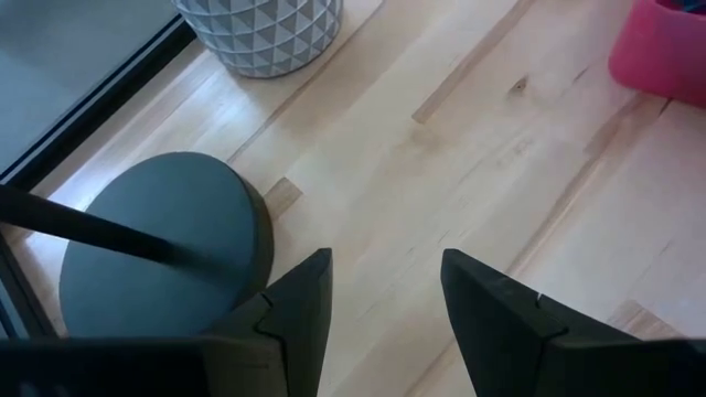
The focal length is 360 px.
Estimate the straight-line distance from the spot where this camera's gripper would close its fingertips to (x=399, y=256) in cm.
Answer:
12.9

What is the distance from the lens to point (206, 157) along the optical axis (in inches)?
10.25

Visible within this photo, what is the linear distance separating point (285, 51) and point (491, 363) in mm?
269

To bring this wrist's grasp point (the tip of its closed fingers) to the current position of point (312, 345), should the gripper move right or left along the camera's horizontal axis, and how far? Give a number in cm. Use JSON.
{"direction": "left", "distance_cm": 2.0}

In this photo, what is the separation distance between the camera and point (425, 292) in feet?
0.739

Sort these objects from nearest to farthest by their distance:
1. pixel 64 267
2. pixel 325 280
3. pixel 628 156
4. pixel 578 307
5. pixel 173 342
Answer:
1. pixel 173 342
2. pixel 325 280
3. pixel 578 307
4. pixel 628 156
5. pixel 64 267

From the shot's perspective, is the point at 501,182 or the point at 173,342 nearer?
the point at 173,342

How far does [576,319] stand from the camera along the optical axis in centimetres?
6.4

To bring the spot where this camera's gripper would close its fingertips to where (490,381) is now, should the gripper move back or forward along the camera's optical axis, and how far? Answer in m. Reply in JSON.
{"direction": "back", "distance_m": 0.033}

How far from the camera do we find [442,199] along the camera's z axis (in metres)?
0.243

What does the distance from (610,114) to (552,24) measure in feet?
0.283

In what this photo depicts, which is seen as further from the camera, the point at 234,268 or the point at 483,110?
the point at 483,110

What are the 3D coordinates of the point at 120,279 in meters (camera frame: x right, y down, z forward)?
(-0.159, 0.053, 0.240)

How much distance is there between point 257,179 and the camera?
278 mm

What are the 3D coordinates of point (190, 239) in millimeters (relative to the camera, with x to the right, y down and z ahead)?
(-112, 26, 241)

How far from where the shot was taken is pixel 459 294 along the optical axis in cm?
9.2

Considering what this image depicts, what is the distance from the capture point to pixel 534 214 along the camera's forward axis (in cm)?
22.8

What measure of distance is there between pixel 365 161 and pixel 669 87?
203 mm

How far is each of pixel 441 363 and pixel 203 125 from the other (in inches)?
10.31

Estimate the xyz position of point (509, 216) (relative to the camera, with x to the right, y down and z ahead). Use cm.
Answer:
(9.9, 1.0, 23.1)

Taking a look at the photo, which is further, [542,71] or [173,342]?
[542,71]

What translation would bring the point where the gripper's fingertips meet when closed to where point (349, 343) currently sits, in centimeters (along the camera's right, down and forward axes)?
(-1.4, 7.0, 11.5)

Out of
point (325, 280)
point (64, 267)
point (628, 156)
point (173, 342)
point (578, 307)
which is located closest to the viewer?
point (173, 342)

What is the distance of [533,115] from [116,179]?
0.313 m

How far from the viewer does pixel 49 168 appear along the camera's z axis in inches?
12.67

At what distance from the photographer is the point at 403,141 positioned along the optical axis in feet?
0.865

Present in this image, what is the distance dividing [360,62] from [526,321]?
0.271 metres
